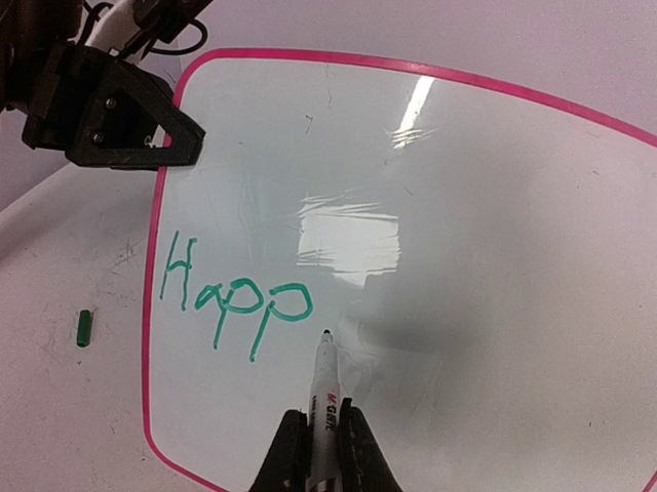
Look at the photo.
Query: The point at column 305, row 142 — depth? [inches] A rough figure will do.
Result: Depth: 6 inches.
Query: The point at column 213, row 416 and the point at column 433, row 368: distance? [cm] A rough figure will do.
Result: Best guess: 13 centimeters.
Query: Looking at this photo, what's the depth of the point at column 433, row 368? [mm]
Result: Somewhere near 159 millimeters.
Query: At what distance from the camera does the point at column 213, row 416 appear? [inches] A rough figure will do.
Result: 8 inches.
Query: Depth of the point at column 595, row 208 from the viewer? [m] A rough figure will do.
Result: Somewhere near 0.13 meters.
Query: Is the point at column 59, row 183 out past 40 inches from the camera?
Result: nope
